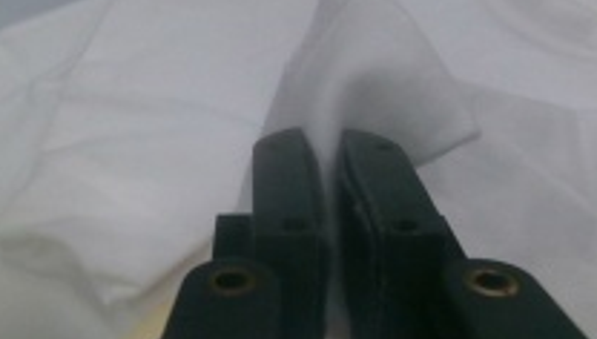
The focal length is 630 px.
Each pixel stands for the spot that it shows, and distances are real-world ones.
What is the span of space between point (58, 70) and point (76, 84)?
0.015 meters

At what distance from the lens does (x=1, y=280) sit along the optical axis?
0.203 m

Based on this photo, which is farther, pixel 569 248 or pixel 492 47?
pixel 492 47

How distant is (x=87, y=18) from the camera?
275mm

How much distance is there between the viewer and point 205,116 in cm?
24.5

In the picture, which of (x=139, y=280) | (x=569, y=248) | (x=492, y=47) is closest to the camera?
(x=139, y=280)

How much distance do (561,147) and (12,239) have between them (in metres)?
0.199

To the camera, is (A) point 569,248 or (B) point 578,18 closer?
(A) point 569,248

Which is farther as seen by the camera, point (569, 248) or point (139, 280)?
point (569, 248)

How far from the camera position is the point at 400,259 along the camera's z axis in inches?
2.84

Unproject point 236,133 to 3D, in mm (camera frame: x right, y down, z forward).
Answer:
(-24, -14, 241)

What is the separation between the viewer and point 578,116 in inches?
9.80

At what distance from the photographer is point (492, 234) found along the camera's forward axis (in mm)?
219

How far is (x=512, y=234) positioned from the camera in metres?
0.218

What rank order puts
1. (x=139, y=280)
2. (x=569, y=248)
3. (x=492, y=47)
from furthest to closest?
(x=492, y=47)
(x=569, y=248)
(x=139, y=280)

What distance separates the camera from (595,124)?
0.246m

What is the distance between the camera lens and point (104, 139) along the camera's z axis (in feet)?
0.757

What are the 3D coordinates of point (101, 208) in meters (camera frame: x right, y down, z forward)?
(-0.066, 0.013, 0.208)

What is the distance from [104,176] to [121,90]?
45 mm

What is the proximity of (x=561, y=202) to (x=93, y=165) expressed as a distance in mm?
167

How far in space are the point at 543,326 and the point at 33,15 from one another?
0.896 ft

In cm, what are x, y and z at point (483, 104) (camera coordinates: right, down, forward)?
(7.4, -2.6, 25.3)

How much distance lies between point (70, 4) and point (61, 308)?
15.2 cm
